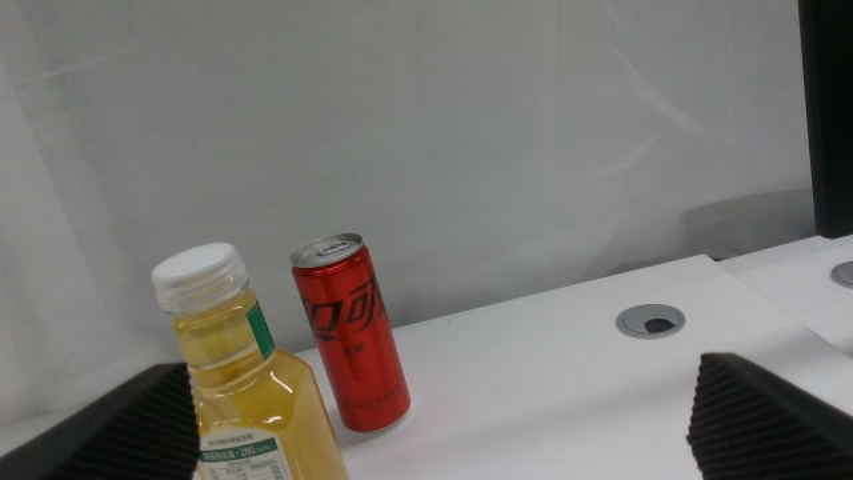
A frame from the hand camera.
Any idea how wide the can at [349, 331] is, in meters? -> roughly 0.054 meters
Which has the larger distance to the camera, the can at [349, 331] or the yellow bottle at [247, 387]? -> the can
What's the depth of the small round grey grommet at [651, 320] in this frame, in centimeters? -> roughly 53.0 centimeters
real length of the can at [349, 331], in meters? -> roughly 0.150 meters
